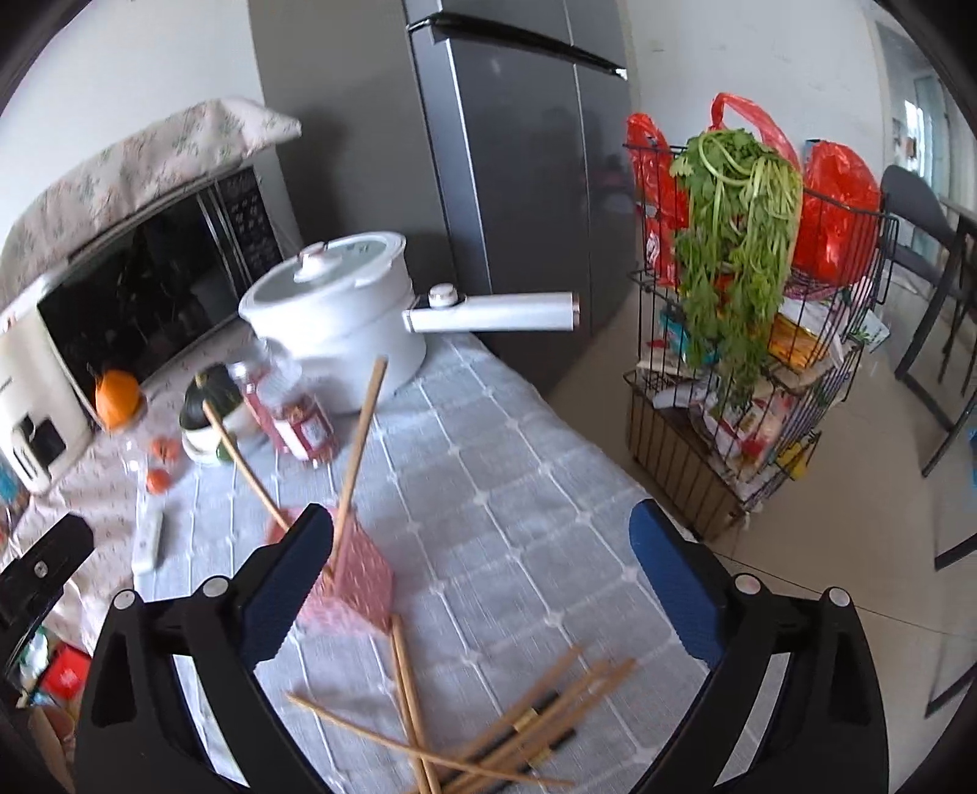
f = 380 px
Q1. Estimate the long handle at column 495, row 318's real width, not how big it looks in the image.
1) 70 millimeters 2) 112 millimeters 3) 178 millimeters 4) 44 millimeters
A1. 4

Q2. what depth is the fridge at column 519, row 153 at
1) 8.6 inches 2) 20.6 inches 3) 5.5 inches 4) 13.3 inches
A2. 2

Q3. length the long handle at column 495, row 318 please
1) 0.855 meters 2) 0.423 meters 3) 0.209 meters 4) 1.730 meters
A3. 3

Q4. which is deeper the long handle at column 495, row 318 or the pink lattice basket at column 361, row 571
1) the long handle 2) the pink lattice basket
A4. 1

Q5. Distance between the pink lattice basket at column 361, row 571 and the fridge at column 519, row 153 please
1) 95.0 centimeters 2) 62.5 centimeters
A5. 2

